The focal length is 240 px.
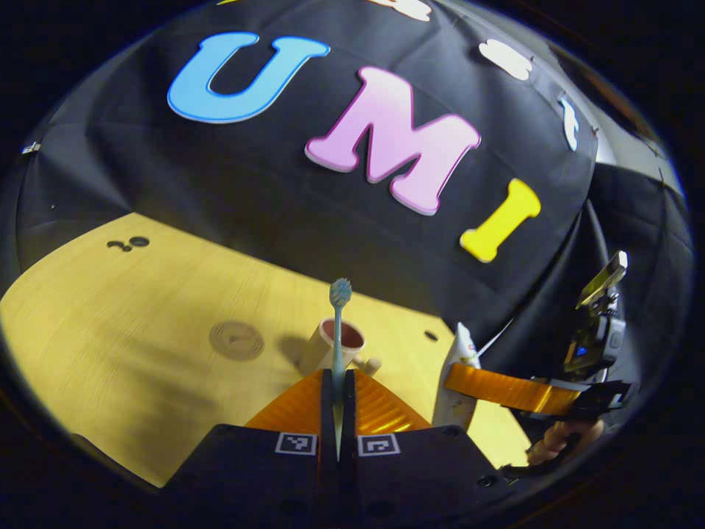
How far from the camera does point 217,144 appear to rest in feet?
1.253

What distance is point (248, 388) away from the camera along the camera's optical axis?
27.2 cm

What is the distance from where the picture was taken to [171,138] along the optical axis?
13.34 inches

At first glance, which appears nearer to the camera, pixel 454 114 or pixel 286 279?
pixel 454 114

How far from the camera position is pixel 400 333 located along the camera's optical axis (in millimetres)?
629

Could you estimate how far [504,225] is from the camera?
0.600 metres

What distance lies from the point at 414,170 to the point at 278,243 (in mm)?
388

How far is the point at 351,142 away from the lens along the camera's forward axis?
1.415ft

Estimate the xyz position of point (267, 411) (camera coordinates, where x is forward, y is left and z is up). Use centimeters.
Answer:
(8.2, 3.7, -7.5)

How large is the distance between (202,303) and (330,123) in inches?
18.71

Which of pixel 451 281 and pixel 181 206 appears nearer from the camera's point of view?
pixel 181 206

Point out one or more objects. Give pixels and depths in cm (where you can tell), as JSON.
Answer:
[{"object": "light blue toothbrush", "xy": [338, 323]}, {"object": "round coaster", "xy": [237, 340], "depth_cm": 34.4}, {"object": "tube", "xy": [455, 404]}]

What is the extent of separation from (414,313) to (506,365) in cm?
51.5

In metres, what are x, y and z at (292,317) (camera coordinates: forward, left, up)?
(0.485, 0.129, -0.129)

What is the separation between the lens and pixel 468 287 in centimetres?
73.7

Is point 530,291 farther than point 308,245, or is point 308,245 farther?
point 530,291

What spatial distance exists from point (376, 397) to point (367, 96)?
1.793 feet

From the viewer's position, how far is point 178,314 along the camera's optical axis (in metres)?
0.309
